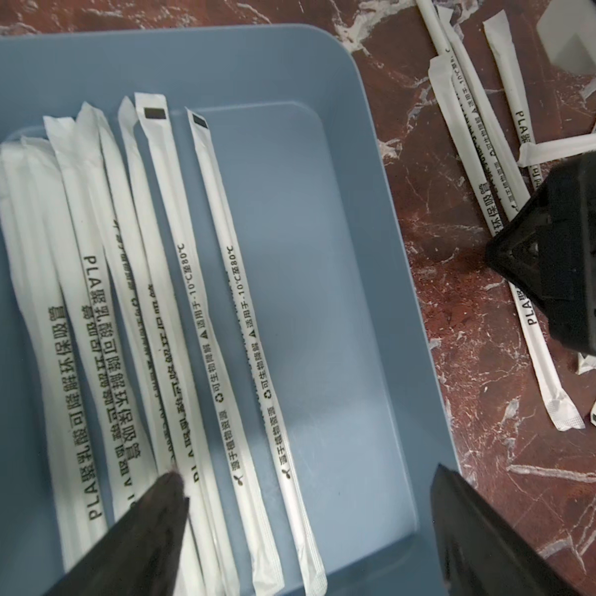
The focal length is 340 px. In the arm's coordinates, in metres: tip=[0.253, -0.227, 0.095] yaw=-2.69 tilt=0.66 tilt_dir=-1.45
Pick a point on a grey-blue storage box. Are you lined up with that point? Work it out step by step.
Grey-blue storage box: at (374, 206)
Going straight down, the gripper lands at: (272, 428)
Error right in the image ≈ 0.050 m
Error up in the image ≈ 0.106 m
Image right, in the arm's axes = (cos(yaw), sin(yaw)) = (cos(-2.69), sin(-2.69)) = (-0.900, -0.436)
Image up, in the arm's axes = (-sin(yaw), cos(yaw)) = (0.436, -0.900)
Move = error right × image right + error up × image up = 0.050 × (-0.900, -0.436) + 0.106 × (0.436, -0.900) = (0.001, -0.117) m
Goal = tip + move = (0.253, -0.227) + (0.001, -0.117) = (0.254, -0.344) m
Distance to move = √(0.001² + (-0.117)²) = 0.117 m
Lined up (within 0.02 m)? 0.117 ≥ 0.02, so no
